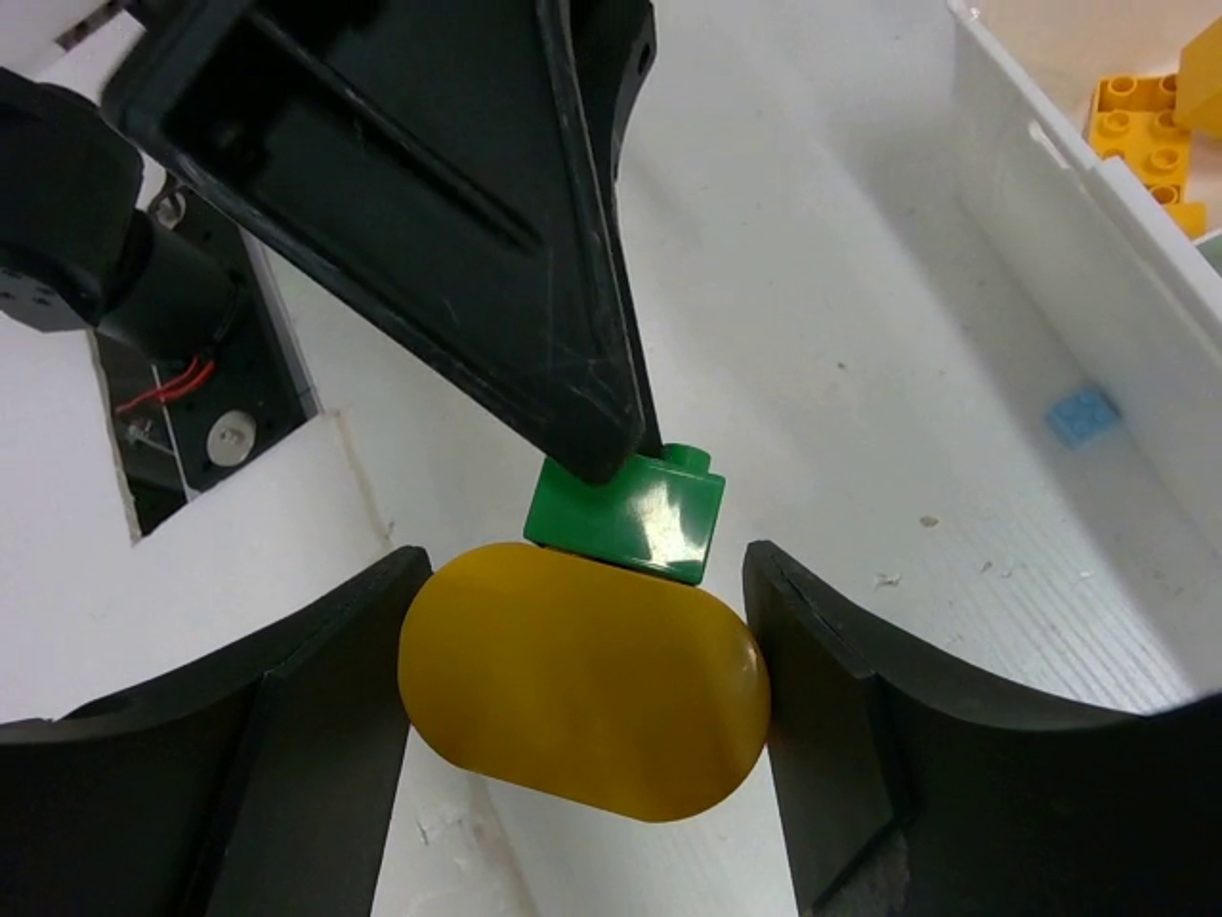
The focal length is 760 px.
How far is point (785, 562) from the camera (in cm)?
13.0
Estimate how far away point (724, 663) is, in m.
0.122
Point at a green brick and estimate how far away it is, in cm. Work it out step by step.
Pixel: (652, 520)
Opposite edges: (539, 477), (715, 521)
Span in pixels = sqrt((715 - 539)^2 + (521 - 477)^2) = 181 px
Actual span ≈ 3.1 cm
Depth = focal length * actual span / span in pixels = 760 * 3.1 / 181 = 13.0 cm
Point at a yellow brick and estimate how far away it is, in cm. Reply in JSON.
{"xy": [1194, 109], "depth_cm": 25.5}
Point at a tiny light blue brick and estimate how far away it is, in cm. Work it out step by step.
Pixel: (1083, 415)
Opposite edges: (1070, 395), (1093, 437)
Span in pixels = sqrt((1093 - 1070)^2 + (437 - 395)^2) = 48 px
Actual span ≈ 1.7 cm
Depth = focal length * actual span / span in pixels = 760 * 1.7 / 48 = 26.9 cm
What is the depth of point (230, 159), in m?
0.094
